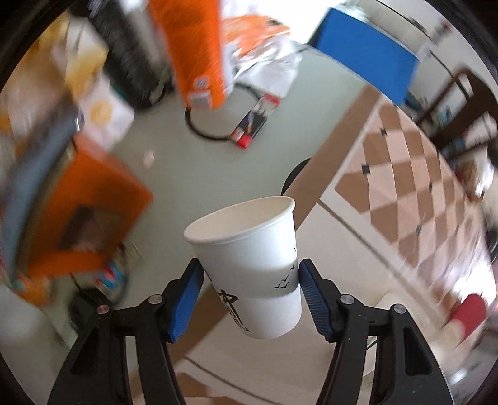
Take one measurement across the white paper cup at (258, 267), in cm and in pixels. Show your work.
Physical span ≈ 5.1 cm
Endpoints: (205, 271), (297, 265)
Apparent span = sqrt((297 - 205)^2 + (271 - 265)^2) = 92 px
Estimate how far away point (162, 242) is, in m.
0.185
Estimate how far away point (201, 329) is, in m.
0.170
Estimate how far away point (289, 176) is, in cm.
20.0
